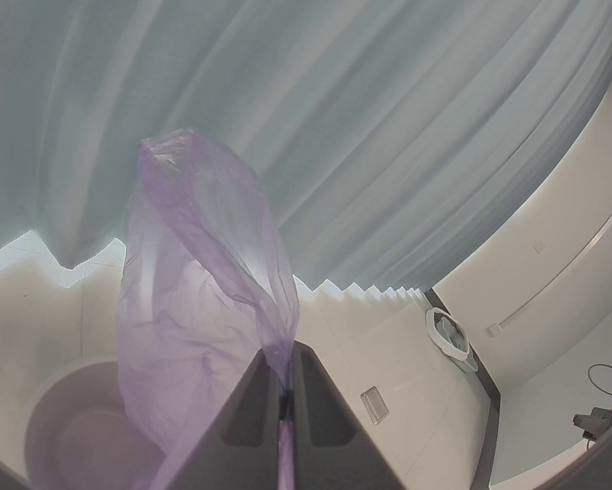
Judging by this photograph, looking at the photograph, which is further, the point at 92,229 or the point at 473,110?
the point at 473,110

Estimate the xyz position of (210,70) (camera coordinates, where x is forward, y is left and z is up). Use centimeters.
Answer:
(32.1, 14.8, 27.4)

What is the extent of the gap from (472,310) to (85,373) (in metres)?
2.178

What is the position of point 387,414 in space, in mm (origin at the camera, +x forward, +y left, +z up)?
(797, -295, -602)

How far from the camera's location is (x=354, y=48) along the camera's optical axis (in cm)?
38.4

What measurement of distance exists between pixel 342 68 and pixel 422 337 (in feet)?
4.856

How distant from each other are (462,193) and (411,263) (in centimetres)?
44.1

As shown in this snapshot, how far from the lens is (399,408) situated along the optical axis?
33.81 inches

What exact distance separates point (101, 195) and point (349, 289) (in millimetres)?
1069

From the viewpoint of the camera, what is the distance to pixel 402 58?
38.2 cm

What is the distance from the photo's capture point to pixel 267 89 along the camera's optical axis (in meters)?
0.313

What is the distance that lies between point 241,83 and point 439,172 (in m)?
0.635

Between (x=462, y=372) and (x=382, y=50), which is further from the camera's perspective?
(x=462, y=372)

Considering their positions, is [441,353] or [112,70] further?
[441,353]

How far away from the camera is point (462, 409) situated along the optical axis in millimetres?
1147

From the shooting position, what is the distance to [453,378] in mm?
1327

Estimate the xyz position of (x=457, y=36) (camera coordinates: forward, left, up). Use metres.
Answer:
(0.346, -0.304, 0.385)

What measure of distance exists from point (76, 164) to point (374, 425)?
1010mm

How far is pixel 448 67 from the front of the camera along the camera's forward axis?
0.430 meters

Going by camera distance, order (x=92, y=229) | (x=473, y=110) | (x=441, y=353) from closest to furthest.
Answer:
(x=92, y=229) < (x=473, y=110) < (x=441, y=353)

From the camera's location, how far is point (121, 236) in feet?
1.683

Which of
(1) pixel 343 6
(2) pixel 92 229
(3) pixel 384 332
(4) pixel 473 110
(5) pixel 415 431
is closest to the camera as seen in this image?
(1) pixel 343 6

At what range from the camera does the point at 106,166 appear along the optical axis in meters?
0.296
